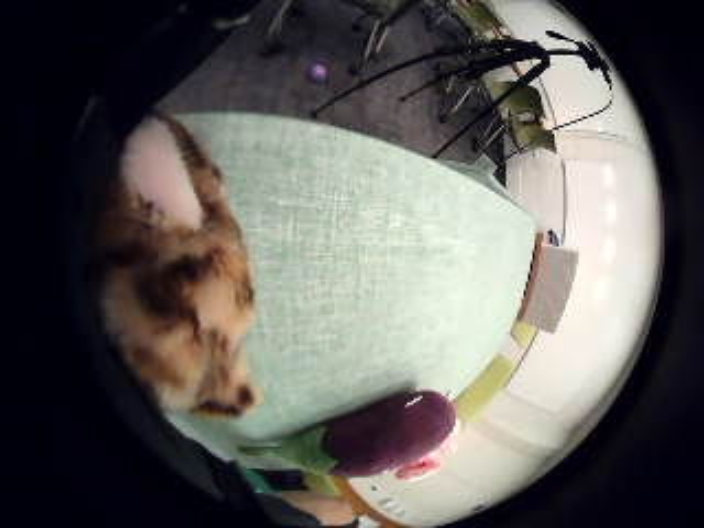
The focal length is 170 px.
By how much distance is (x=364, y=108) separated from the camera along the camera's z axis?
0.689m
